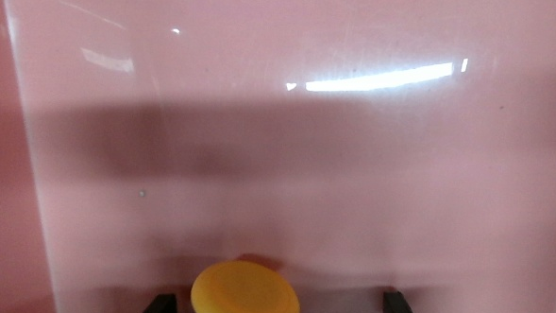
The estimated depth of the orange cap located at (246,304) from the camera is 13 centimetres.
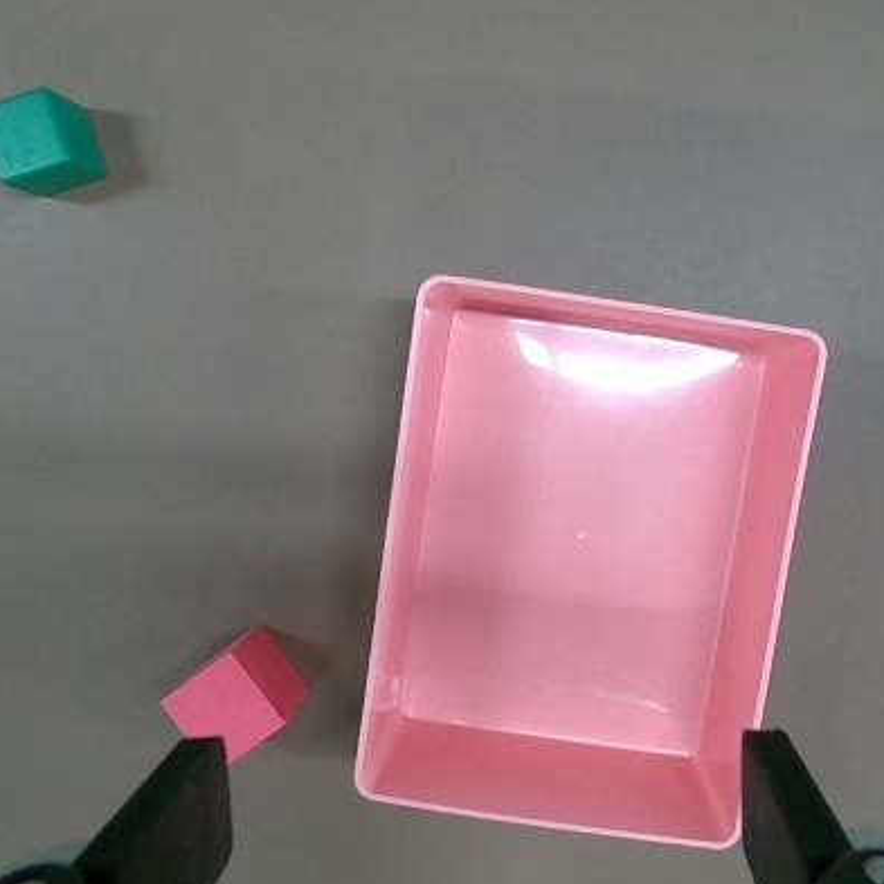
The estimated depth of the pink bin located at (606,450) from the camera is 61 centimetres.
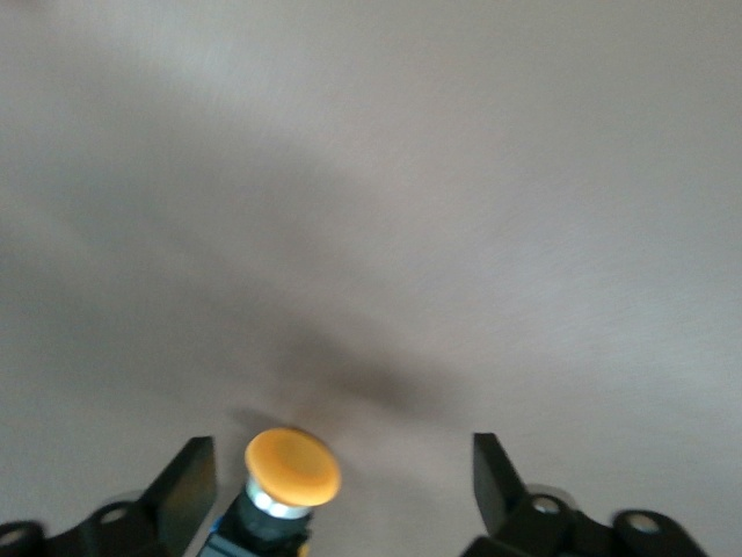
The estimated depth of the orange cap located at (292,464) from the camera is 18 centimetres.
